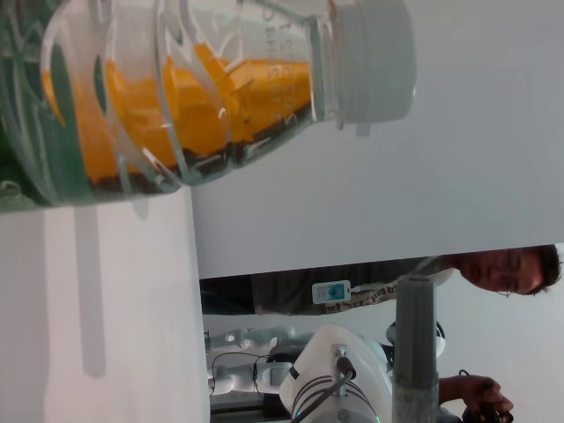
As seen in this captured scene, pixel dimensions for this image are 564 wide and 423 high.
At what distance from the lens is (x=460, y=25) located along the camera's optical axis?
2.635 ft

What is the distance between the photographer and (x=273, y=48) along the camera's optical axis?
0.127 metres

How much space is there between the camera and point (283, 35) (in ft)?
0.425

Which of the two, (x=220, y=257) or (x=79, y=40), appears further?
(x=220, y=257)

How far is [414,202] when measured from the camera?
0.803m

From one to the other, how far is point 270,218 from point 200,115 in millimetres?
687

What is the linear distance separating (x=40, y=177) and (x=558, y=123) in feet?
2.716

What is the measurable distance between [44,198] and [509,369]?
2.855 metres

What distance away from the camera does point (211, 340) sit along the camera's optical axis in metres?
2.392

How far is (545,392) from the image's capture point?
103.64 inches

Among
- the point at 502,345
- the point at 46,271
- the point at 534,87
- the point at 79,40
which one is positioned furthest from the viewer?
the point at 502,345

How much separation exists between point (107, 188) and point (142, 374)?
370mm

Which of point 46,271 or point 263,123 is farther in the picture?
point 46,271

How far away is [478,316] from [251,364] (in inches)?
51.60

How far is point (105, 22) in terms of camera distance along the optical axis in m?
0.118

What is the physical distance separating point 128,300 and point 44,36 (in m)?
0.359

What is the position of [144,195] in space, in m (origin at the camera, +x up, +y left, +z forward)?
(0.005, 0.035, 0.142)

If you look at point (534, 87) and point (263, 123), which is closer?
point (263, 123)

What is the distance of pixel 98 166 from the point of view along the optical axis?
12.7cm

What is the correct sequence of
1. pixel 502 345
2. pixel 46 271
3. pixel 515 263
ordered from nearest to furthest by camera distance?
1. pixel 46 271
2. pixel 515 263
3. pixel 502 345

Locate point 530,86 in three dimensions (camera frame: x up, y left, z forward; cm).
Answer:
(18.8, -37.6, 79.9)

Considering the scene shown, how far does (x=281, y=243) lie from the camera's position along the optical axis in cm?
81.0

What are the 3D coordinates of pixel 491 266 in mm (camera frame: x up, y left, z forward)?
(-148, -606, 1521)
